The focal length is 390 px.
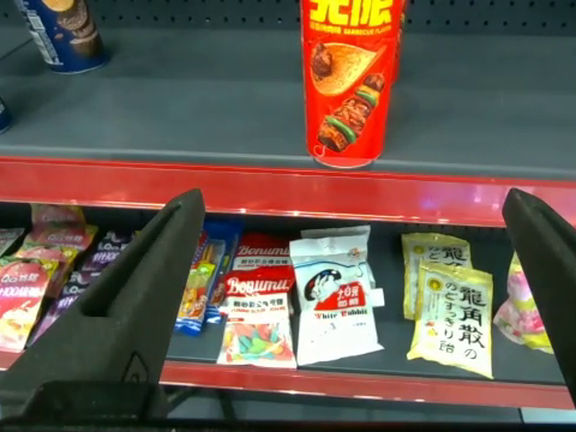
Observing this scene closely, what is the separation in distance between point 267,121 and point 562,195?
260 millimetres

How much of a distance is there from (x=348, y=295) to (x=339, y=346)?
8.3 cm

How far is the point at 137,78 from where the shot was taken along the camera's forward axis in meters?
0.46

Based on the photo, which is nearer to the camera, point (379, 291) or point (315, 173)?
point (315, 173)

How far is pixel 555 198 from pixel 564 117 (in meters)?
0.11

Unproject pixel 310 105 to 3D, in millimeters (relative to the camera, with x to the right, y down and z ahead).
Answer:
(17, -82, 293)

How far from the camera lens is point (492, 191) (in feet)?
1.00

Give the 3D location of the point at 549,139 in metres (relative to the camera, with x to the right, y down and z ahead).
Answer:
(0.232, -0.068, 0.331)

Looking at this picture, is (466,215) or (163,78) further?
(163,78)

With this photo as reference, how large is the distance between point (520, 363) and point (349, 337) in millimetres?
274

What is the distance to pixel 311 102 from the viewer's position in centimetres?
29.1

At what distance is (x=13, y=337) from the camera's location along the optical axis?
27.81 inches

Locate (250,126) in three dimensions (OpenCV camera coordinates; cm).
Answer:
(-3.4, -8.2, 36.9)

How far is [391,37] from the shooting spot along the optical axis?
0.25m

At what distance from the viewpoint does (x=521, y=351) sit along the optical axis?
609 millimetres

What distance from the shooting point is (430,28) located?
0.51 metres

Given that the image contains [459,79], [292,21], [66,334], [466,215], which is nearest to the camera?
[66,334]

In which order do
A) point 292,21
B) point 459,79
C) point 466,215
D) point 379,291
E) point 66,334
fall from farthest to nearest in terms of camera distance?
point 379,291
point 292,21
point 459,79
point 466,215
point 66,334

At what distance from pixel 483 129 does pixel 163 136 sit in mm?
290

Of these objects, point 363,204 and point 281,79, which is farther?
point 281,79

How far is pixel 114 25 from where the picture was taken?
579mm

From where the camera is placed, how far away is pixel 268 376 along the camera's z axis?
63.6 centimetres

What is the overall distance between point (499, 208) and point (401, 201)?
0.08 metres
